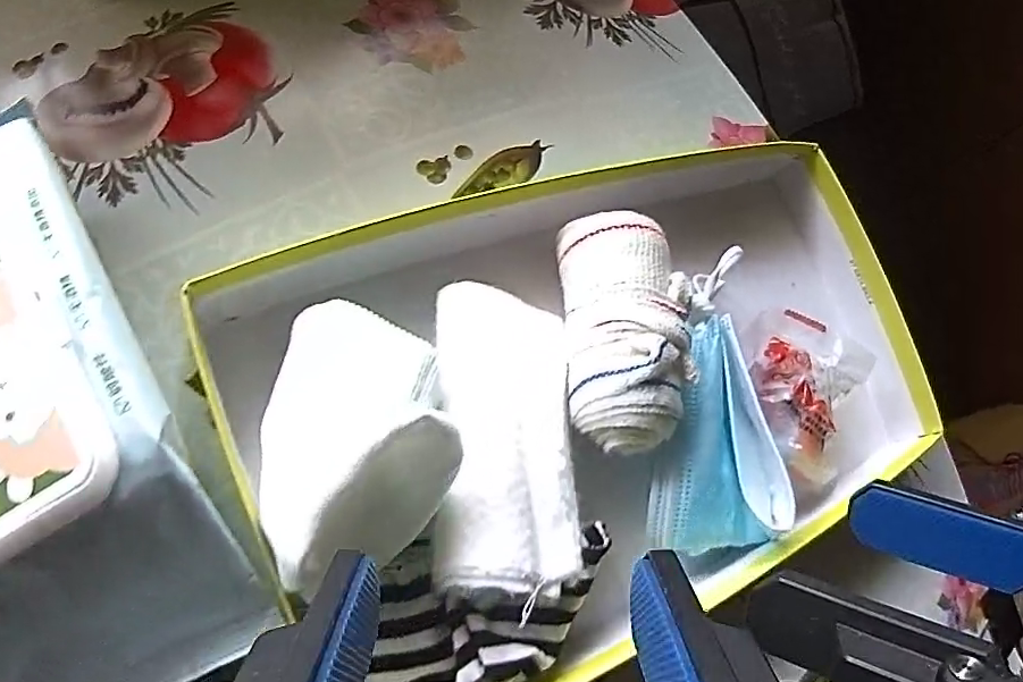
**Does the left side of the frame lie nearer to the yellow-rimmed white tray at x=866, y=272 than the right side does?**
no

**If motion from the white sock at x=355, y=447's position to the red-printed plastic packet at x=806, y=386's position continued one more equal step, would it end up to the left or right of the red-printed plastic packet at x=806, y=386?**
right

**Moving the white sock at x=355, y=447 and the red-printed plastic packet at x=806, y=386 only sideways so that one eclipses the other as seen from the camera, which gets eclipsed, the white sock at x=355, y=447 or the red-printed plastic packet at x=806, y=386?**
the red-printed plastic packet

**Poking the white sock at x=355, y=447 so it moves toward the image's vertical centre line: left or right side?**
left

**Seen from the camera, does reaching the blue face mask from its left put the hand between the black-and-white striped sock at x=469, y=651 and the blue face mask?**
yes

